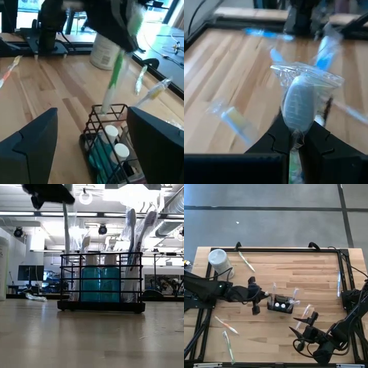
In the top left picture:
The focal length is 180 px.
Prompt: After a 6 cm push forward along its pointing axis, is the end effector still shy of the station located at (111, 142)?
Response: Yep

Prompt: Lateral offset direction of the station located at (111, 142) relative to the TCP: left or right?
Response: That's right.

